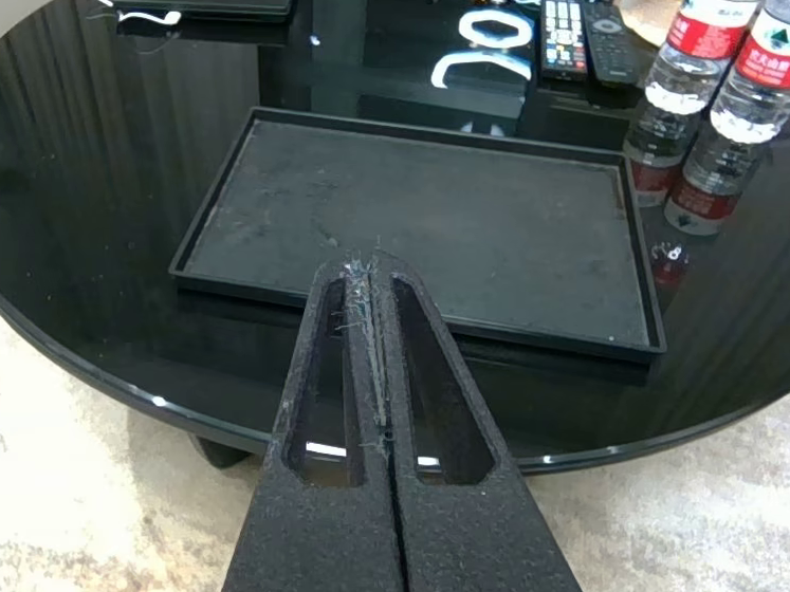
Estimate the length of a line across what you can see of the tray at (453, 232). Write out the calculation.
Real size ≈ 36.8 cm
Edges: (205, 197), (647, 260)
Apparent size = √((647 - 205)² + (260 - 197)²) = 446 px
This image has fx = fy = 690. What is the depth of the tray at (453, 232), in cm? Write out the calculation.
Depth = focal length · real size / apparent size = 690 · 36.8 / 446 = 56.9 cm
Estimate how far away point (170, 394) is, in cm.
45.2
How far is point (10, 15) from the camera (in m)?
1.16
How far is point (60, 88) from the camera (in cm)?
73.5
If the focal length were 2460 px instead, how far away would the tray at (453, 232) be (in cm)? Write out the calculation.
Depth = focal length · real size / apparent size = 2460 · 36.8 / 446 = 203.0 cm
